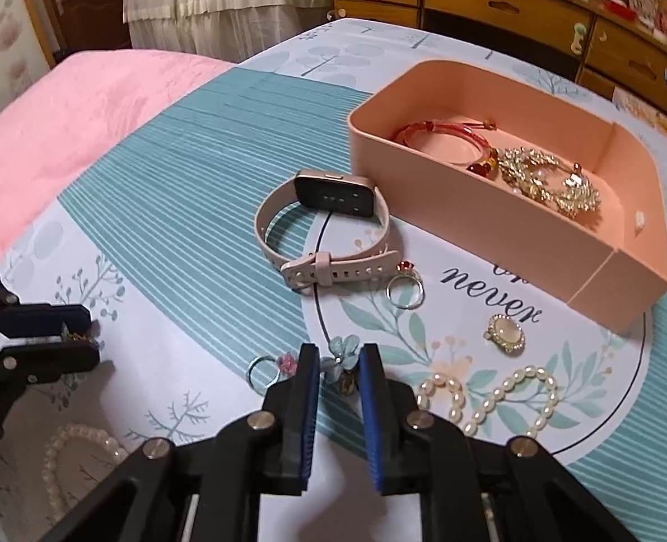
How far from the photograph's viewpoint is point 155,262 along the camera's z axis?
0.177 m

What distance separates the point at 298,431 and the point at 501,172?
19.1 cm

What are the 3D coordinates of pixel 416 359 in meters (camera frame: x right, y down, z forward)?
(0.035, 0.037, 0.139)

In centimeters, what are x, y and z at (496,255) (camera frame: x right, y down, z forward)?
(8.0, -0.8, 15.5)

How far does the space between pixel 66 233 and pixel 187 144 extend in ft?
0.391

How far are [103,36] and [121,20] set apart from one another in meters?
0.214

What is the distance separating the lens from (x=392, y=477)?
6.7cm

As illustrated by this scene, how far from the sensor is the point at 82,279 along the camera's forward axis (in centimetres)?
17.5

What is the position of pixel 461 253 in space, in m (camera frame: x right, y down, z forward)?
(0.065, -0.009, 0.166)

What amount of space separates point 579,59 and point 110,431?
109.8 centimetres

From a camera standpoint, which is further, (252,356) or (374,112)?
(374,112)

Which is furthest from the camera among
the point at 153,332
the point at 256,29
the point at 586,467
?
the point at 256,29

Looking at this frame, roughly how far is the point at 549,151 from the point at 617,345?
151 millimetres

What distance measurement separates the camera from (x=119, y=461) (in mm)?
116

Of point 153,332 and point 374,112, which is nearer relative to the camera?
point 153,332

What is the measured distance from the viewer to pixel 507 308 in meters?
0.147

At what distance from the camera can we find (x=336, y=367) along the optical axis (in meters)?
0.130

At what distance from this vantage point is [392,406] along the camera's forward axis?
0.086 metres

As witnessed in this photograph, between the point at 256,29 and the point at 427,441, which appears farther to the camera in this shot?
the point at 256,29

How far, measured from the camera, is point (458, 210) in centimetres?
15.1

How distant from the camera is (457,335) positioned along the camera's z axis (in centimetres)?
14.2

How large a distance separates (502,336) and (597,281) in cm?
5.4

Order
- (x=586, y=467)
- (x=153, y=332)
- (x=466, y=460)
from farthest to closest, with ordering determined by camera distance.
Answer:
(x=153, y=332), (x=586, y=467), (x=466, y=460)
